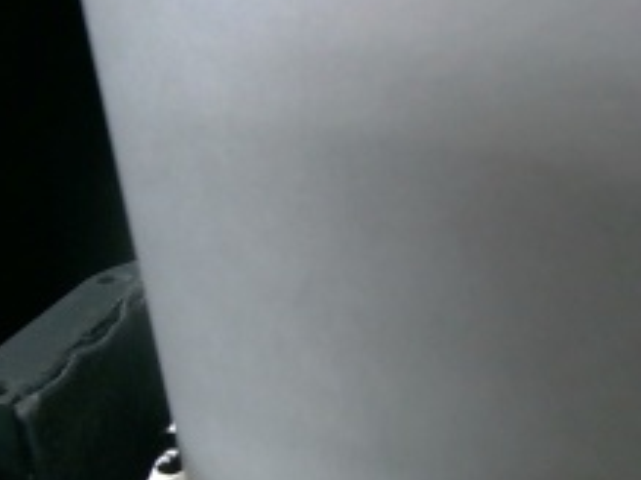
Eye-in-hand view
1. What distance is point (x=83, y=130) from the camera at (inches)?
44.9 inches
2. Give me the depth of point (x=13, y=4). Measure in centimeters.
103.7 centimeters
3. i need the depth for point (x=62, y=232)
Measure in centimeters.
113.4 centimeters
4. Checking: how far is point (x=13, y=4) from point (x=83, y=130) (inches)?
8.2 inches
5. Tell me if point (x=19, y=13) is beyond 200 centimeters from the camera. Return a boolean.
false
